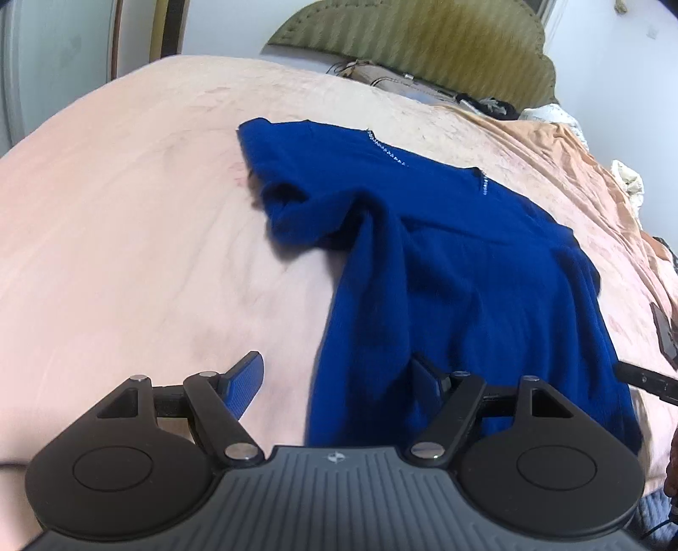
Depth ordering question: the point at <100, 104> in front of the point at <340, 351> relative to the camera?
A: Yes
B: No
B
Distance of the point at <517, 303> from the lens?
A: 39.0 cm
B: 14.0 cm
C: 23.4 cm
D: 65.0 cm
C
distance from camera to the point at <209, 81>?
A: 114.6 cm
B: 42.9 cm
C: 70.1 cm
B
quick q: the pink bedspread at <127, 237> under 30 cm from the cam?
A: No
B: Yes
B
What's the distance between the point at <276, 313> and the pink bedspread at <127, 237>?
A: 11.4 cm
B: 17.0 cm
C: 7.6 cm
A
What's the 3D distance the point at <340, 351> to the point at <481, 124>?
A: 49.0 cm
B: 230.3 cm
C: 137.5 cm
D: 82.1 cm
D
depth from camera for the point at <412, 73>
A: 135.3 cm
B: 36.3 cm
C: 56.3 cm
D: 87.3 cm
A
